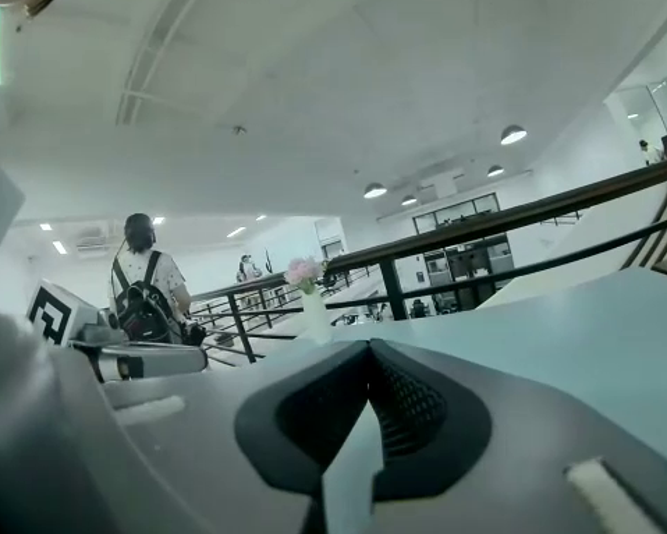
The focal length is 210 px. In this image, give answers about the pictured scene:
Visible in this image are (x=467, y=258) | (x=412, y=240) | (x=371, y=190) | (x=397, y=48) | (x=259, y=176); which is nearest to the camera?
(x=412, y=240)

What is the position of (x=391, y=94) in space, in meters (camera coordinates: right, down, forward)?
(0.880, -2.864, 2.717)

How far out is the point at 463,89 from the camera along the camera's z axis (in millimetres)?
2554

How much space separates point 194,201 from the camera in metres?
3.10

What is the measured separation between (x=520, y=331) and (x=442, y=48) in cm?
370.6

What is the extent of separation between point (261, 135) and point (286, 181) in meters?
1.15

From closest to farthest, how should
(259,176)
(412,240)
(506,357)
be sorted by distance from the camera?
(506,357)
(412,240)
(259,176)

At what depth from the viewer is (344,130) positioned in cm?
352.6

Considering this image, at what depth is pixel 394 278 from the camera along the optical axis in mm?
901

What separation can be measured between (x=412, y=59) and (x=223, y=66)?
260.7 centimetres

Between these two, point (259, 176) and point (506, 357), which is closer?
point (506, 357)

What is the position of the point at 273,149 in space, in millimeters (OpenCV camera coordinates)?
(-1202, -2167, 3635)

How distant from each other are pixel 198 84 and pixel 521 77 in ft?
17.34

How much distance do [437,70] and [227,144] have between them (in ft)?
12.11

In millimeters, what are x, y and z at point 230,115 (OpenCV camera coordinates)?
(-1635, -2177, 2591)

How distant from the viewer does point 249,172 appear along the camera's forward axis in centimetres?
360.9

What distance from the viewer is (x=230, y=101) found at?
236.3cm

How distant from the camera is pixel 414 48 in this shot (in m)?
1.84

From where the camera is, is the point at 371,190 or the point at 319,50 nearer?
the point at 319,50

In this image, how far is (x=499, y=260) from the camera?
230.00 inches

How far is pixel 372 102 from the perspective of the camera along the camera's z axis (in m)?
2.89

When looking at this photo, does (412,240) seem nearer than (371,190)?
Yes

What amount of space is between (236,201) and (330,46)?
2.88 meters
